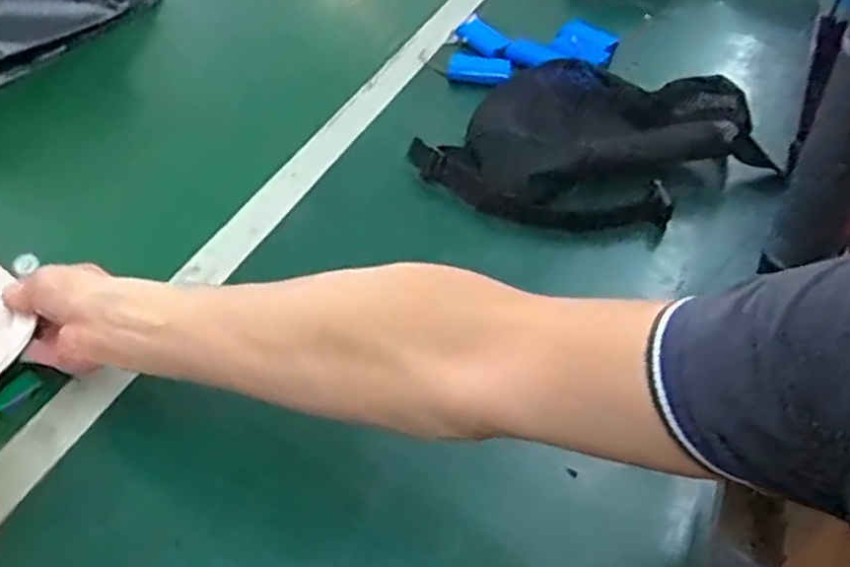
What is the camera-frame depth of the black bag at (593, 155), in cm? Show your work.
Edges: (464, 134), (779, 169)
Actual size across the view ≈ 31.1 cm
Size in pixels = √((779 − 464)² + (169 − 134)²) = 317 px
Focal length ≈ 760 px
Depth = focal length × actual size ÷ size in pixels = 760 × 31.1 ÷ 317 = 74.6 cm
